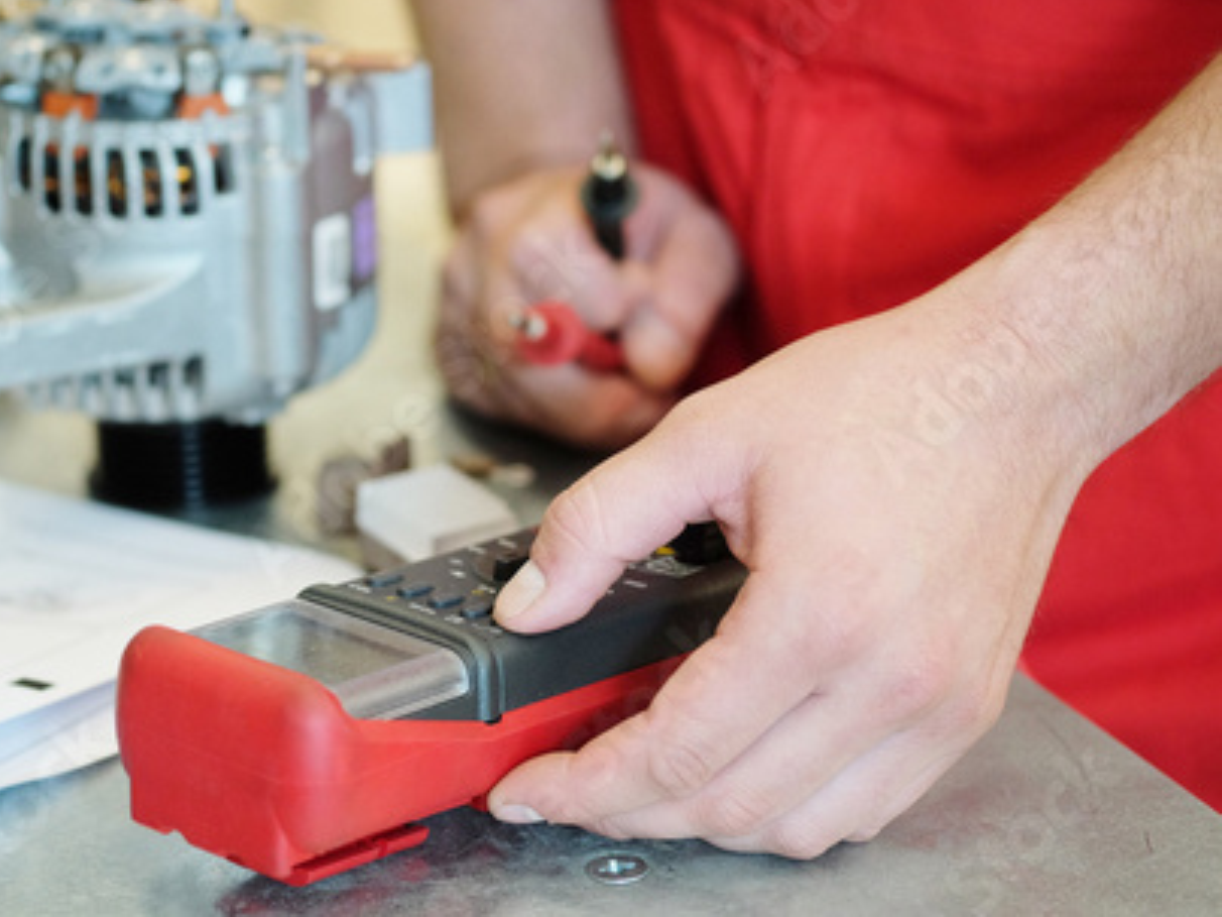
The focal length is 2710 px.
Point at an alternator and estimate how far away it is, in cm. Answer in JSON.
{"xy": [158, 210], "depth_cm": 82.1}
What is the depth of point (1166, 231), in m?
0.708
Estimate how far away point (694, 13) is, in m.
1.006
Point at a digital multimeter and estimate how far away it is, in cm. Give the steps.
Location: (391, 700)
Opposite edges: (131, 779), (736, 591)
Size in the image = sqrt((736 - 131)**2 + (779 - 591)**2) = 634 px
Physical size ~ 15.1 cm
Distance from the camera = focal length * physical size / size in the image = 2710 * 15.1 / 634 = 64.5 cm
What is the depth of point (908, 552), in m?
0.646
